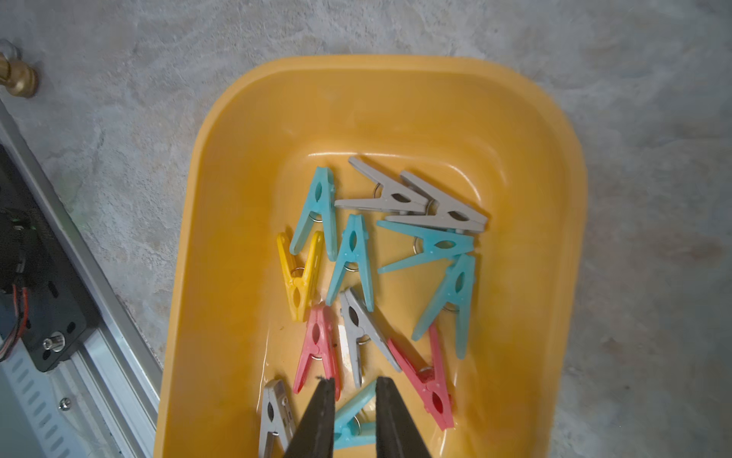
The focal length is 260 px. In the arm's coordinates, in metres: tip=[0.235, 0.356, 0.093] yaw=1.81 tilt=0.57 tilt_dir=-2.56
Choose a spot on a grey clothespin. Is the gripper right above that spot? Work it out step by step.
Grey clothespin: pixel (359, 325)
Going straight down, the gripper lands at: (377, 339)
Offset right in the image ~ -0.011 m
Offset up in the image ~ 0.007 m
Image right, in the arm's axes = (cos(yaw), sin(yaw)) = (cos(1.81), sin(1.81)) = (-0.237, 0.972)
Image up, in the arm's axes = (-sin(yaw), cos(yaw)) = (-0.972, -0.237)
Move = offset right * image right + offset up * image up = -0.011 * (-0.237, 0.972) + 0.007 * (-0.972, -0.237) = (-0.004, -0.012) m
New position = tip + move = (0.235, 0.356) + (-0.004, -0.012) = (0.231, 0.344) m
Distance to move = sqrt((-0.004)**2 + (-0.012)**2) = 0.013 m
Lined up (within 0.02 m)? 0.013 < 0.02, so yes
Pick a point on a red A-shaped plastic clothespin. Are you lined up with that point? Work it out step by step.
Red A-shaped plastic clothespin: pixel (428, 379)
Going straight down, the gripper lands at: (377, 339)
Offset right in the image ~ 0.030 m
Offset up in the image ~ -0.021 m
Image right, in the arm's axes = (cos(yaw), sin(yaw)) = (cos(1.81), sin(1.81)) = (-0.237, 0.972)
Image up, in the arm's axes = (-sin(yaw), cos(yaw)) = (-0.972, -0.237)
Move = offset right * image right + offset up * image up = 0.030 * (-0.237, 0.972) + (-0.021) * (-0.972, -0.237) = (0.013, 0.034) m
New position = tip + move = (0.235, 0.356) + (0.013, 0.034) = (0.248, 0.390) m
Distance to move = sqrt(0.013**2 + 0.034**2) = 0.036 m
Lined up (within 0.02 m)? 0.036 >= 0.02, so no
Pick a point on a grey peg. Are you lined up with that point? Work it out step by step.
Grey peg: pixel (278, 422)
Going straight down, the gripper lands at: (377, 339)
Offset right in the image ~ -0.065 m
Offset up in the image ~ -0.054 m
Image right, in the arm's axes = (cos(yaw), sin(yaw)) = (cos(1.81), sin(1.81)) = (-0.237, 0.972)
Image up, in the arm's axes = (-sin(yaw), cos(yaw)) = (-0.972, -0.237)
Move = offset right * image right + offset up * image up = -0.065 * (-0.237, 0.972) + (-0.054) * (-0.972, -0.237) = (0.068, -0.050) m
New position = tip + move = (0.235, 0.356) + (0.068, -0.050) = (0.303, 0.306) m
Distance to move = sqrt(0.068**2 + (-0.050)**2) = 0.084 m
Lined up (within 0.02 m)? 0.084 >= 0.02, so no
